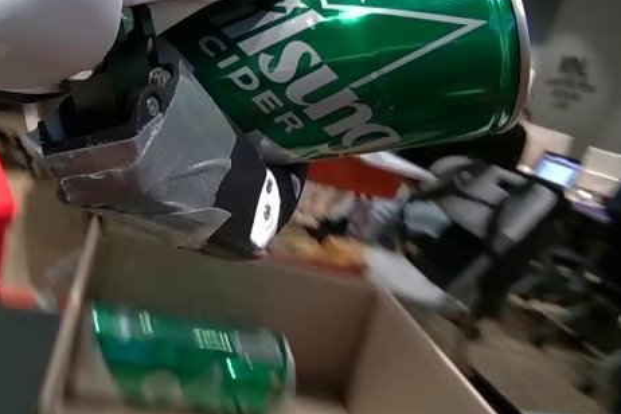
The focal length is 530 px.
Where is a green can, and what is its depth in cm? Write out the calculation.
Location: (148, 359)
Edge pixels: (83, 349), (293, 381)
Span in pixels = √((293 − 83)² + (381 − 349)²) = 212 px
Actual span ≈ 13.3 cm
Distance = focal length × actual span ÷ span in pixels = 530 × 13.3 ÷ 212 = 33.2 cm
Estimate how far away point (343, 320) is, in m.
0.395
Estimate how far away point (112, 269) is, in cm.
35.7
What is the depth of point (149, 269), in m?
0.359
